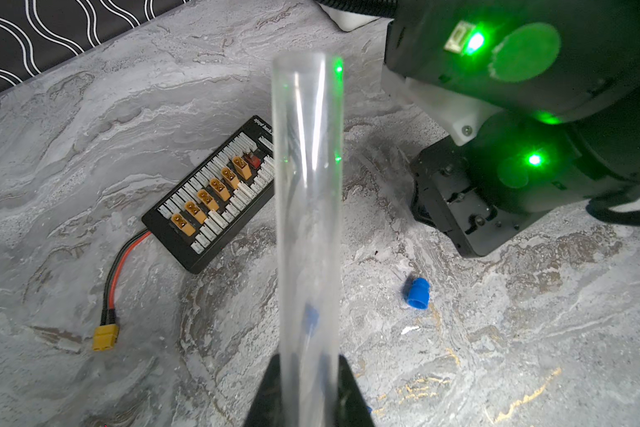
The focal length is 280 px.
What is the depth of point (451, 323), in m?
0.225
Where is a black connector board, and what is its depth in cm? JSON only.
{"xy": [195, 220], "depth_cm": 24.2}
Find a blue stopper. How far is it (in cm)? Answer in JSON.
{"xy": [419, 289], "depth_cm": 22.5}
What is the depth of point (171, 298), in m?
0.234
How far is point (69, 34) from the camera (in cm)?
35.9
